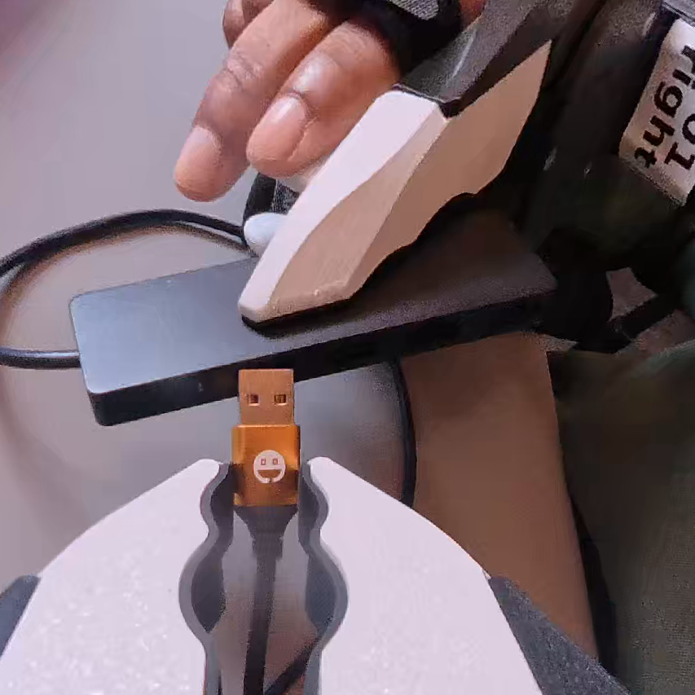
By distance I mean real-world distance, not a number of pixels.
Question: How far are pixel (596, 48) and pixel (347, 537) from each other?
Answer: roughly 5.6 inches

Question: Please tell me the depth of pixel (596, 48) as seen from the camera.
Answer: It's 7.5 inches away.

Question: distance camera pixel (105, 538)
Answer: 3.7 inches or so.

Question: nearer the camera? pixel (347, 537) or pixel (107, 360)
Answer: Pixel (347, 537) is in front.

